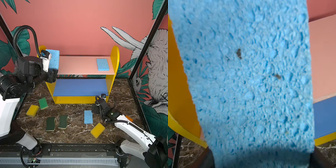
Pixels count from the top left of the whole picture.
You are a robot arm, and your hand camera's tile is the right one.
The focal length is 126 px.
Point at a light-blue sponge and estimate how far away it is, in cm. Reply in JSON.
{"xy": [245, 64], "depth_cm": 6.7}
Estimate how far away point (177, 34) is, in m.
0.06
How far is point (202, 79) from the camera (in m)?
0.07
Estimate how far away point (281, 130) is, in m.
0.07
